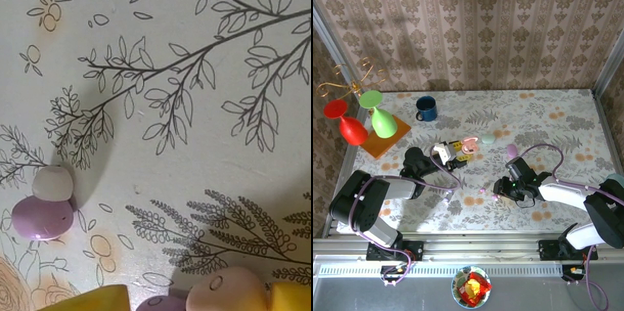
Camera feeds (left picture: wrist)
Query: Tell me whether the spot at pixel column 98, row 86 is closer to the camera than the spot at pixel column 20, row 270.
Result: yes
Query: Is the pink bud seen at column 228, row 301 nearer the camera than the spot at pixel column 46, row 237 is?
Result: yes
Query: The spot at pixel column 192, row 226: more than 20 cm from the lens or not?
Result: no
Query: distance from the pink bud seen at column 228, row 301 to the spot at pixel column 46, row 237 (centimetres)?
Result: 6.3 cm
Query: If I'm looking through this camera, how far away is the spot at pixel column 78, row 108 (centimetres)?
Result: 12.2 cm
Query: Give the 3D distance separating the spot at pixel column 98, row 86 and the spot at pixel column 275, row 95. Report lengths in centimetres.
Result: 5.2 cm
